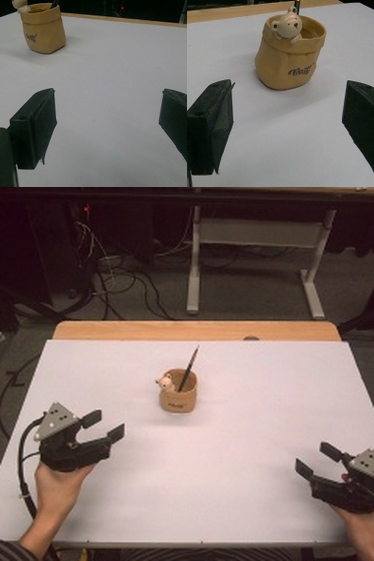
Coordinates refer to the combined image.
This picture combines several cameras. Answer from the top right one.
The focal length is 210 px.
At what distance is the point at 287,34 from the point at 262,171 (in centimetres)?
13.9

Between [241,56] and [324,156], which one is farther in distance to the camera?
[241,56]

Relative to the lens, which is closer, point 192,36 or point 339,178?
point 339,178

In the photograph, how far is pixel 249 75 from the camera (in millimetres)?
290

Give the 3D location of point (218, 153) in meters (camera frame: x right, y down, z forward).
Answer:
(-0.024, 0.023, 0.079)

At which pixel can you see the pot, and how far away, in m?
(290, 58), 0.243 m

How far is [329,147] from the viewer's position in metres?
0.227

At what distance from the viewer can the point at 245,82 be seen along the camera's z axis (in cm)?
27.8

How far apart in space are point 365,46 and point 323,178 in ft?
1.027

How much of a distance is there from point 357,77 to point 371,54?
99 millimetres

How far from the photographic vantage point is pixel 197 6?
1906 mm

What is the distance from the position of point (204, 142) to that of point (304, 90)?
0.227 meters

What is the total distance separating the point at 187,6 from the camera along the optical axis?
1862mm

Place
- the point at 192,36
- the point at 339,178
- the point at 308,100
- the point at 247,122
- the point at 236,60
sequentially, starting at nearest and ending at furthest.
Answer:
the point at 339,178
the point at 247,122
the point at 308,100
the point at 236,60
the point at 192,36

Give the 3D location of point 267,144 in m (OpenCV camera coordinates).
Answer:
(-0.013, 0.053, 0.213)

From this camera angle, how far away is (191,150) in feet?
0.233

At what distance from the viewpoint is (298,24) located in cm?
21.4

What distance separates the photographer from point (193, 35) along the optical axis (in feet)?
1.108

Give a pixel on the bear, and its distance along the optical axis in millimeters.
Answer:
[287, 24], 210 millimeters
